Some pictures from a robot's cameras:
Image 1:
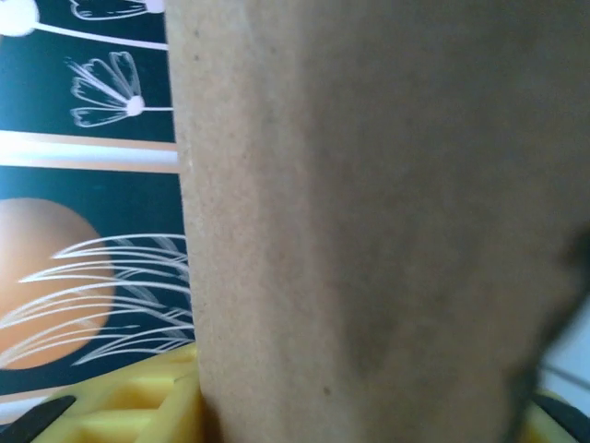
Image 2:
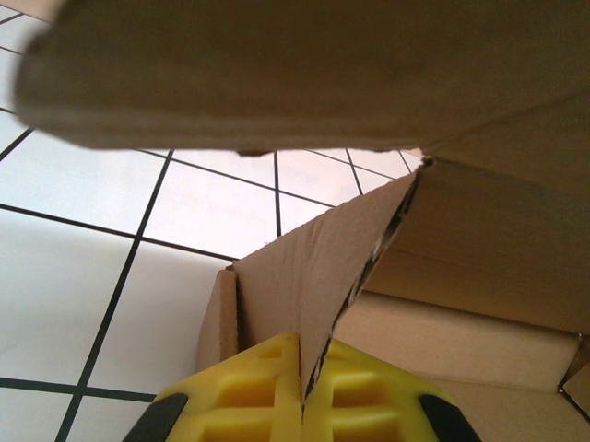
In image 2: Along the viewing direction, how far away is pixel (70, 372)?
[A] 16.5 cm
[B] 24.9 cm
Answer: [A] 16.5 cm
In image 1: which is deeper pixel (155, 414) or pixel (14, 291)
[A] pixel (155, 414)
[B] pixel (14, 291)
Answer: [B] pixel (14, 291)
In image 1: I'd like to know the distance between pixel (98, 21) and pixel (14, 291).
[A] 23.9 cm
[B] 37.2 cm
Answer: [B] 37.2 cm
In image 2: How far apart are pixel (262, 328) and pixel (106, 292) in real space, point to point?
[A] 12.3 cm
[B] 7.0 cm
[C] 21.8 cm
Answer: [A] 12.3 cm
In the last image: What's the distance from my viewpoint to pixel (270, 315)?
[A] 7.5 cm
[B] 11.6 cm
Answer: [B] 11.6 cm
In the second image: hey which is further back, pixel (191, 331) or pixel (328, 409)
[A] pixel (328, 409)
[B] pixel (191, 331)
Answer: [B] pixel (191, 331)
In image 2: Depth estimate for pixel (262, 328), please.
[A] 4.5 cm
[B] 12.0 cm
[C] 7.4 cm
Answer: [B] 12.0 cm
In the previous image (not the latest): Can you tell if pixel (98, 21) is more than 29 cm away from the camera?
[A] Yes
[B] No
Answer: [A] Yes
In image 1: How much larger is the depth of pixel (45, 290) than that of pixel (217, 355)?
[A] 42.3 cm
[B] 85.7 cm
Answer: [A] 42.3 cm
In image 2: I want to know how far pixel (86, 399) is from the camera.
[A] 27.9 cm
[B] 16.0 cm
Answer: [B] 16.0 cm
